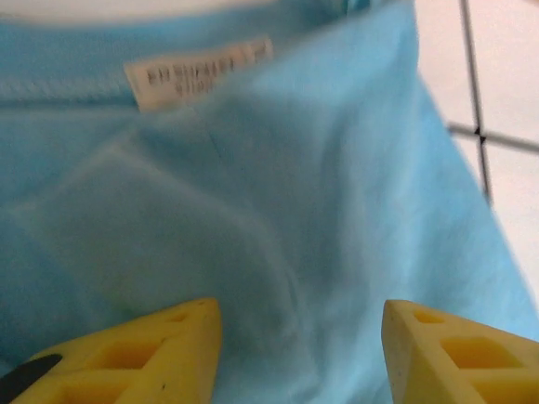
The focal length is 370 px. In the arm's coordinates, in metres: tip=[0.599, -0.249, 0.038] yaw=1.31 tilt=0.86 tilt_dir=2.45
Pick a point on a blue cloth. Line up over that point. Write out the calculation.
Blue cloth: at (308, 195)
Where the gripper would land: (277, 314)
Error right in the image ≈ 0.010 m
Error up in the image ≈ 0.037 m
Image right, in the arm's axes = (cos(yaw), sin(yaw)) = (cos(1.31), sin(1.31)) = (0.258, 0.966)
Image up, in the arm's axes = (-sin(yaw), cos(yaw)) = (-0.966, 0.258)
Move = error right · image right + error up · image up = 0.010 · (0.258, 0.966) + 0.037 · (-0.966, 0.258) = (-0.033, 0.019) m
Target = tip + move = (0.599, -0.249) + (-0.033, 0.019) = (0.566, -0.230) m
Distance to move = √((-0.033)² + 0.019²) = 0.038 m
Lined up before the move (within 0.02 m)? 0.038 ≥ 0.02, so no
